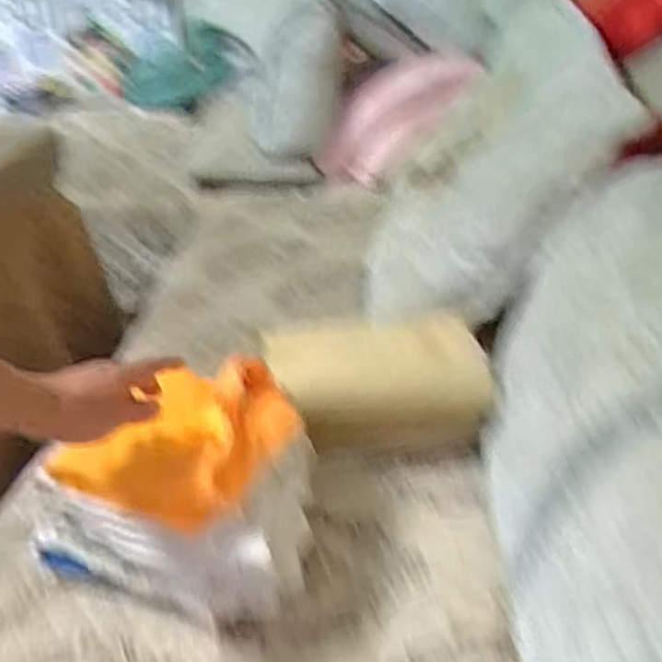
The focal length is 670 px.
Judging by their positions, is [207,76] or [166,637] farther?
[207,76]

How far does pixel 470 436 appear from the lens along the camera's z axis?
0.801 meters

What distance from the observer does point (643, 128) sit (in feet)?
2.478

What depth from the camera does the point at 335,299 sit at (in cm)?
122.5

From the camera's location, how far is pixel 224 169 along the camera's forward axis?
1863mm

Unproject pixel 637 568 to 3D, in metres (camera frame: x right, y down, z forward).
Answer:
(0.197, 0.153, 0.437)

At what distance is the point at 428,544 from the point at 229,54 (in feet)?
7.796

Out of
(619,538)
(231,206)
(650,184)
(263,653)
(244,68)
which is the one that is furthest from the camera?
(244,68)

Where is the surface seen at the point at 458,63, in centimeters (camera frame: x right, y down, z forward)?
(31.5, -65.7, 162.6)

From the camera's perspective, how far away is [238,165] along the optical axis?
1.849 meters

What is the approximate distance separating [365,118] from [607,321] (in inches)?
50.31

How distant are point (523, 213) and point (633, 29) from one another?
375 millimetres

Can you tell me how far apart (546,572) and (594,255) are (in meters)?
0.322

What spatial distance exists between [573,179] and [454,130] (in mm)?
560

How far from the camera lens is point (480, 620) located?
2.064 ft

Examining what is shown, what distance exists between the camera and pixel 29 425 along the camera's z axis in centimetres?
51.2

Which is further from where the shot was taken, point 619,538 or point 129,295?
point 129,295

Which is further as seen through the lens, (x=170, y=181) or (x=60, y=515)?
(x=170, y=181)

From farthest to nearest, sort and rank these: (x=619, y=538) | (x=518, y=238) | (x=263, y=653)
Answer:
(x=518, y=238) > (x=263, y=653) > (x=619, y=538)

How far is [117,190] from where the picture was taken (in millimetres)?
1883

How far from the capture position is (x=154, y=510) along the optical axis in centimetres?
59.2

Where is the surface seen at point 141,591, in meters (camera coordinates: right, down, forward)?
(-0.184, 0.252, 0.650)

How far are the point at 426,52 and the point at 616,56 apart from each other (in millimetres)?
672
